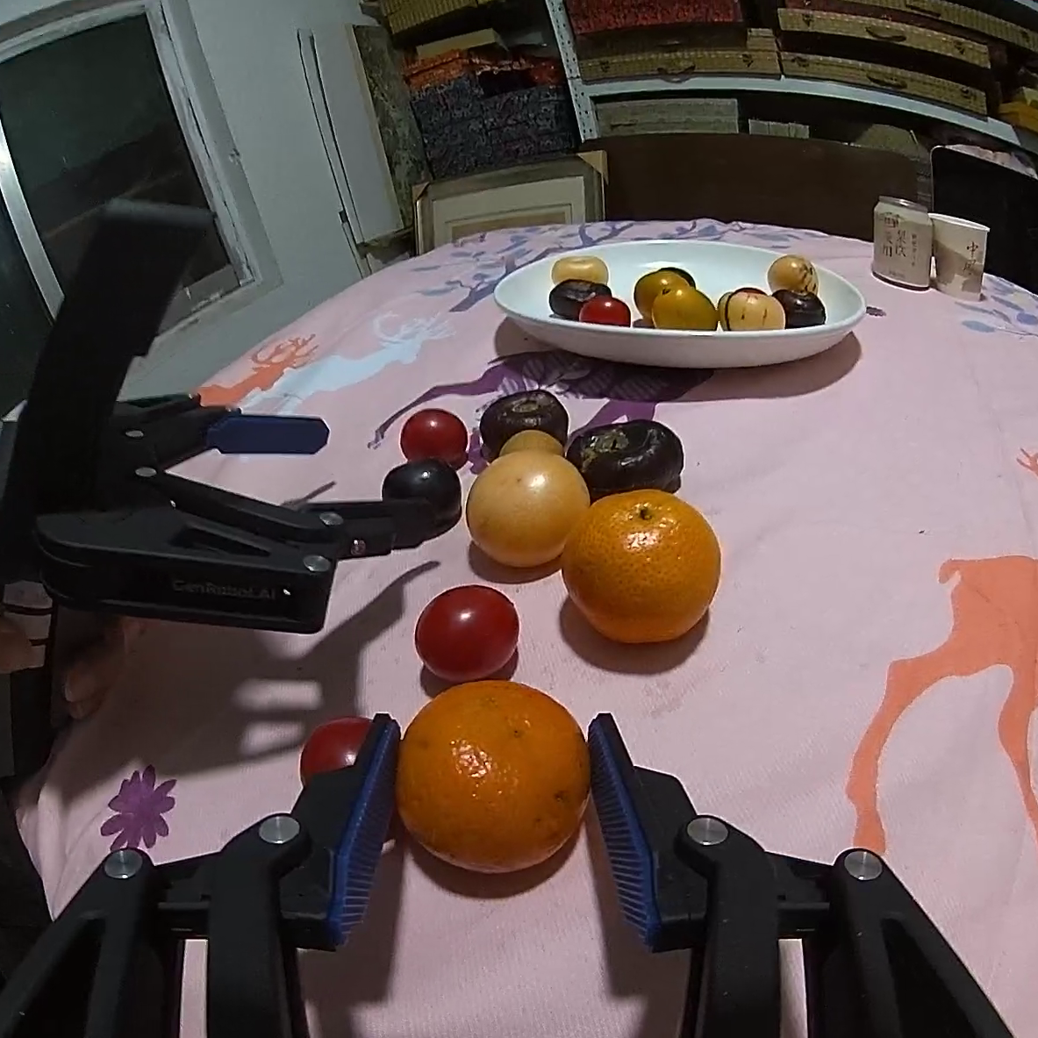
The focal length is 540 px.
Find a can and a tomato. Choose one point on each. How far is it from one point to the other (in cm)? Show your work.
Can: pixel (894, 229), depth ≈ 32.1 cm
Tomato: pixel (465, 633), depth ≈ 15.1 cm
Offset across the image ≈ 53.0 cm
Depth offset = 32.1 − 15.1 = 17.0 cm
Straight-line distance = √(offset across the image² + depth offset²) = √(53.0² + 17.0²) = 55.7 cm
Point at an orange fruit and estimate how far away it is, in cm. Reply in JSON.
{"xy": [494, 760], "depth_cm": 10.3}
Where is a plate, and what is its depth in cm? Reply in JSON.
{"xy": [719, 268], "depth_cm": 36.9}
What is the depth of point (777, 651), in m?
0.147
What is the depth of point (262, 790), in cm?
14.9
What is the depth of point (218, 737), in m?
0.167
